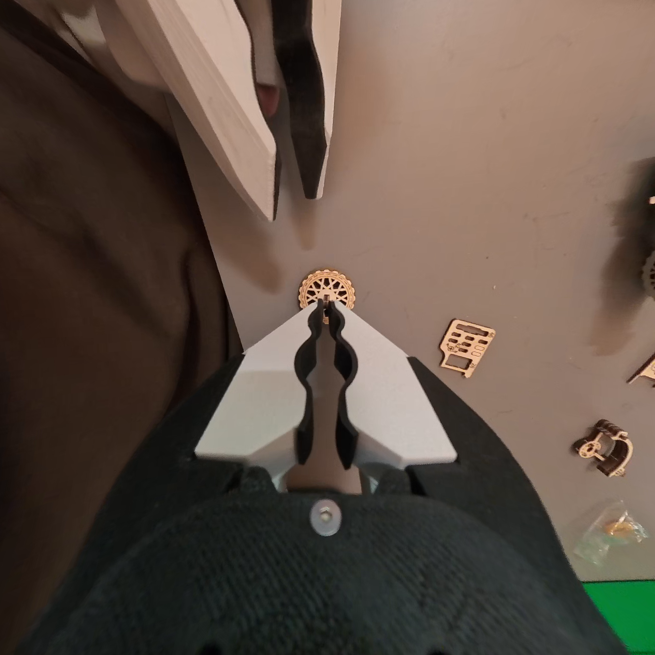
[INFO] farther item, the point at (447, 475) vs the wheel @ (326, 287): wheel @ (326, 287)
[INFO] farther item, the small wooden sub-assembly @ (602, 446) vs the point at (504, 457): small wooden sub-assembly @ (602, 446)
[INFO] farther item, the point at (540, 289) vs the point at (281, 46): point at (540, 289)
[INFO] farther item, the point at (308, 582) vs the point at (632, 525): point at (632, 525)
[INFO] the point at (306, 277) camera range (cm): 16.8
[INFO] distance the wheel @ (326, 287) to the small wooden sub-assembly @ (602, 446) (cm): 24.1
[INFO] line length the point at (504, 457) to the point at (306, 277) (cm): 13.2
